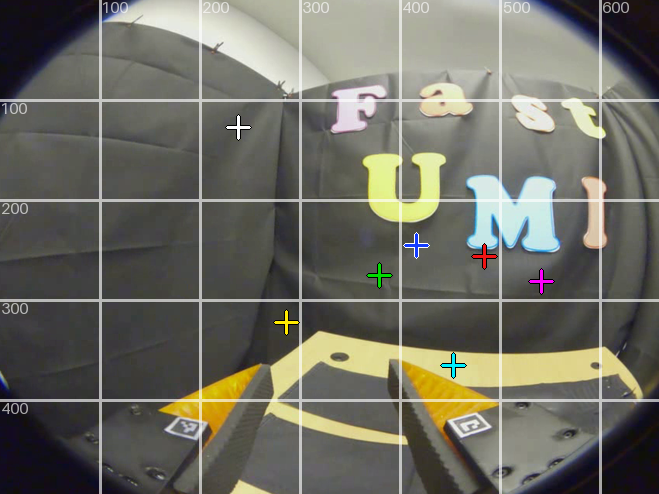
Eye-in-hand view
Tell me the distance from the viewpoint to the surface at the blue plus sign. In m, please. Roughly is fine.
approximately 1.03 m
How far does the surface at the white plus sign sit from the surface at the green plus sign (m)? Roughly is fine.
approximately 1.15 m
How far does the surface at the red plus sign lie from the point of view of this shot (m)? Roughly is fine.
approximately 0.88 m
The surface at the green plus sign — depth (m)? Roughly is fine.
approximately 1.09 m
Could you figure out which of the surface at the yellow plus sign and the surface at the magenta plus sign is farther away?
the surface at the yellow plus sign
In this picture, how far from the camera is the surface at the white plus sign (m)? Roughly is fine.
approximately 1.14 m
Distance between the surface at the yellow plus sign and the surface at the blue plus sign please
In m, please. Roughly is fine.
approximately 0.87 m
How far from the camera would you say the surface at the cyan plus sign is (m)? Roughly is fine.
approximately 0.66 m
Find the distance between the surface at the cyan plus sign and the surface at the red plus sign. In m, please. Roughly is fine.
approximately 0.51 m
